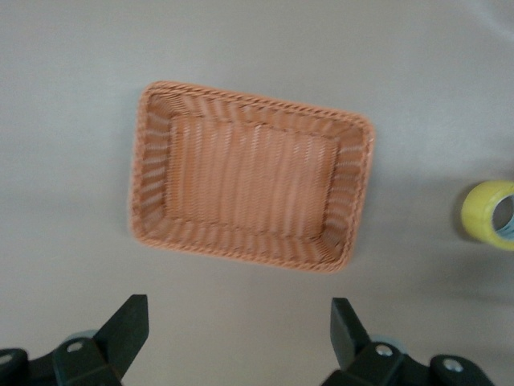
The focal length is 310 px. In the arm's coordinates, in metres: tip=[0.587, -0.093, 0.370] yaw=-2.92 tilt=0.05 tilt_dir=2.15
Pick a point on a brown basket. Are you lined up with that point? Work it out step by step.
Brown basket: at (246, 177)
Spot straight below the gripper: (249, 203)
Error right in the picture ≈ -0.002 m
Error up in the picture ≈ 0.044 m
Picture right, in the arm's axes = (cos(yaw), sin(yaw)) = (cos(-2.92), sin(-2.92)) = (-0.976, -0.220)
Picture up, in the arm's axes = (-sin(yaw), cos(yaw)) = (0.220, -0.976)
Move = error right × picture right + error up × picture up = -0.002 × (-0.976, -0.220) + 0.044 × (0.220, -0.976) = (0.012, -0.043) m
New position = tip + move = (0.587, -0.093) + (0.012, -0.043) = (0.599, -0.136) m
Distance to move = √(0.012² + (-0.043)²) = 0.045 m
Lined up (within 0.02 m)? 0.045 ≥ 0.02, so no
